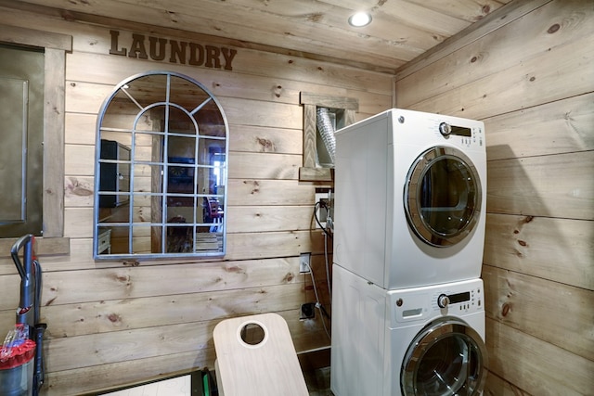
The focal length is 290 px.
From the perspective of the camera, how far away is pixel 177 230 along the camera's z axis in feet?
5.94

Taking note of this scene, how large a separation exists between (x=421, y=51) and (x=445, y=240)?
1.38m

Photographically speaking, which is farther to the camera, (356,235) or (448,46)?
(448,46)

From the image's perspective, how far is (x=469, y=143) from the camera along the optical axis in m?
1.43

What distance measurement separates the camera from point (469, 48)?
1740 mm

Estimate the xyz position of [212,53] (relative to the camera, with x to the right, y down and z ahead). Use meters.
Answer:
(-0.54, -0.92, 1.85)

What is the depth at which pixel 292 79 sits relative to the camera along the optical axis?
2037 millimetres

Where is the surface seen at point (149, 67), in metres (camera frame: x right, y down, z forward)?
(-0.88, -0.78, 1.74)

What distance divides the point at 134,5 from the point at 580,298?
2521 mm

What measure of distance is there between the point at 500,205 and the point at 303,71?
4.88ft

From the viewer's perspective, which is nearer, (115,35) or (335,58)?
(115,35)

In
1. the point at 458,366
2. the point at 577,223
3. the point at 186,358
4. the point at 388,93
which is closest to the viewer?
the point at 577,223

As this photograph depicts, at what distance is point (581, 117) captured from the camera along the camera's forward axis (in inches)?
48.4

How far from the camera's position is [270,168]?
1.99 metres

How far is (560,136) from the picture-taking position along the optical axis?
4.27 ft

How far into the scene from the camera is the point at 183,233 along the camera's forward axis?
5.98ft

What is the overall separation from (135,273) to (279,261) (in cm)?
90

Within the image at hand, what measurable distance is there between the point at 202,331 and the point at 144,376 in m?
0.40

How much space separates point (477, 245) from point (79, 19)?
8.00ft

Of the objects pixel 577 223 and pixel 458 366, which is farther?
pixel 458 366

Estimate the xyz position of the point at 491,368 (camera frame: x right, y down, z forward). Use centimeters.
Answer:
(106, 93, 158)

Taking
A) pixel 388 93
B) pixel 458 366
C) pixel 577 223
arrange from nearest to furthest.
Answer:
pixel 577 223
pixel 458 366
pixel 388 93

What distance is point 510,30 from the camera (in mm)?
1517
